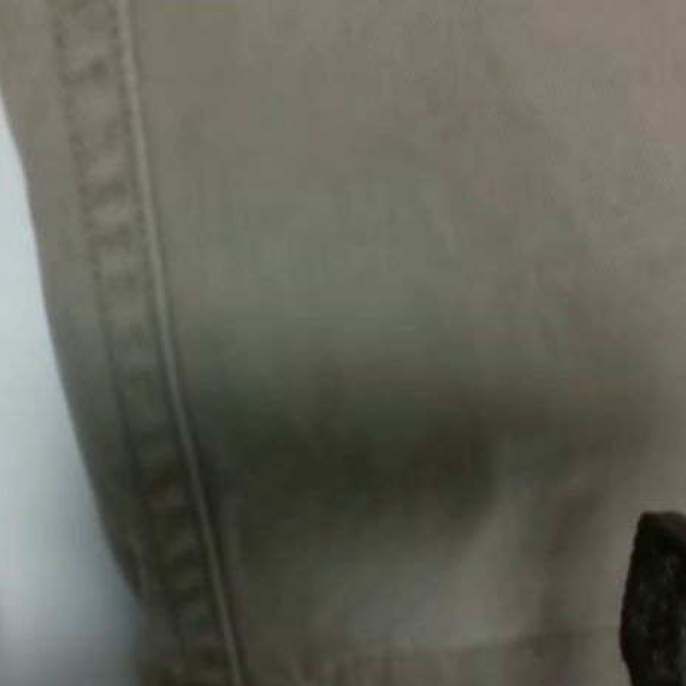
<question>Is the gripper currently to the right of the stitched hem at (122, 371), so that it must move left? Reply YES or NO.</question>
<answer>YES</answer>
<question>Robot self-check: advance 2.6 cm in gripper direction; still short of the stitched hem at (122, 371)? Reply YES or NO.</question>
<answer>NO</answer>
